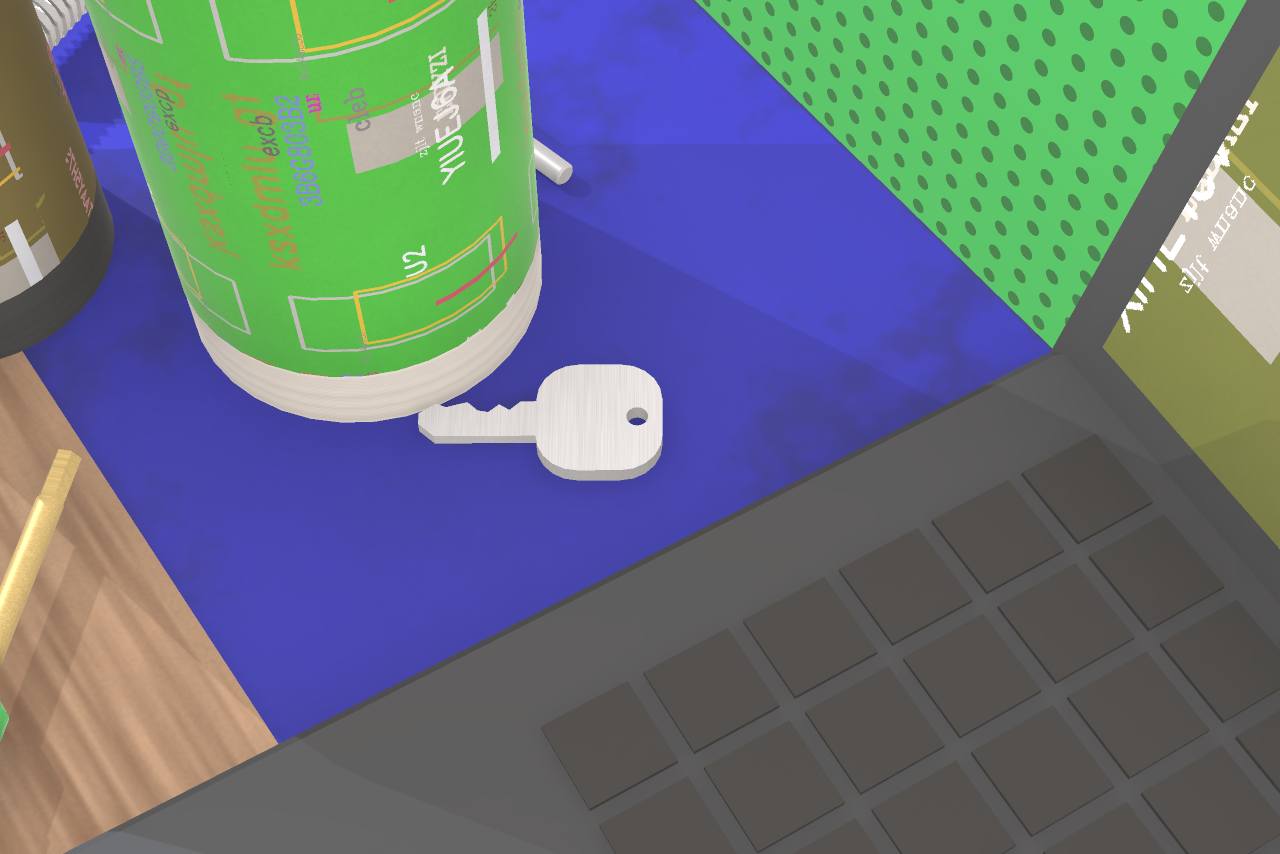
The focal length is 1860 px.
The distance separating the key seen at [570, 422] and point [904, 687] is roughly 81 millimeters.
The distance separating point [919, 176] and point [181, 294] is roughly 508 millimeters.
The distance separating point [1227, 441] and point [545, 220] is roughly 139 millimeters.
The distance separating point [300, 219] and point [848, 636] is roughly 112 millimeters.
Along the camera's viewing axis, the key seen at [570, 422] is 341 millimeters out.
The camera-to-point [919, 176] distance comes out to 816 millimeters.
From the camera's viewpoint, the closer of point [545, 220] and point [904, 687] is point [904, 687].
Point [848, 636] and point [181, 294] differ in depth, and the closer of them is point [848, 636].
